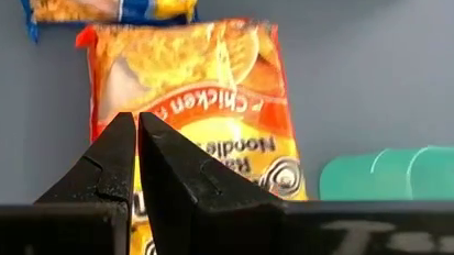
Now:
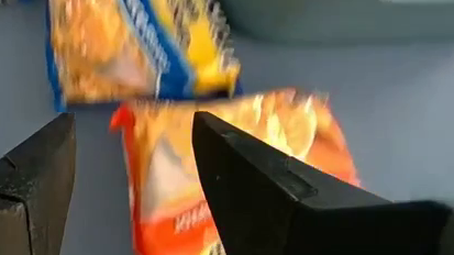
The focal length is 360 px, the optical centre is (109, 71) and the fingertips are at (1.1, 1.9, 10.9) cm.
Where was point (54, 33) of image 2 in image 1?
out of view
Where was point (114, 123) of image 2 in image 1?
[79, 43]
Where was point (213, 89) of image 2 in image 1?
[171, 16]
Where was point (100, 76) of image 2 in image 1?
out of view
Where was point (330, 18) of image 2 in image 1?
out of view
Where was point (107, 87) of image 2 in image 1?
[73, 9]
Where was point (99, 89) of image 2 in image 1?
[66, 11]
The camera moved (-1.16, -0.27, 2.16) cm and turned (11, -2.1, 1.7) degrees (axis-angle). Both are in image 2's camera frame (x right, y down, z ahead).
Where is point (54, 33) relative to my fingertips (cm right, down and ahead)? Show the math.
In image 1: out of view, so can't triangulate
Depth ≈ 19.0 cm
Right of the camera = (x - centre x) · depth / focal length = (54 - 109) · 19.0 / 360 = -2.9 cm
Down from the camera = (y - centre y) · depth / focal length = (33 - 71) · 19.0 / 360 = -2.0 cm
From the fingertips = (right, down, depth) - fingertips = (-2.9, -2.0, 19.0) - (1.1, 1.9, 10.9) = (-4.0, -3.9, 8.1) cm
Between the fingers? no
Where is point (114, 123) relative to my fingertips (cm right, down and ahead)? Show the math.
In image 1: (79, 43)
Lens distortion: small
With the camera's turn undone = (79, 43) rotated by (-11, 2.1, -1.7) degrees = (92, 113)
Parallax in x = 92 - 114 = -22 px
Pixels from centre = 92 - 109 = -17 px
Depth = (focal length · move right - pixels from centre · move ahead) / parallax = (360 · (-1.16) - (-17) · 2.16) / (-22) = (-417.6 - (-36.72)) / (-22) = -380.88 / (-22) = 17.3 cm
Right of the camera = (x - centre x) · depth / focal length = (114 - 109) · 17.3 / 360 = 0.2 cm
Down from the camera = (y - centre y) · depth / focal length = (123 - 71) · 17.3 / 360 = 2.5 cm
From the fingertips = (right, down, depth) - fingertips = (0.2, 2.5, 17.3) - (1.1, 1.9, 10.9) = (-0.9, 0.6, 6.4) cm
Between the fingers? no
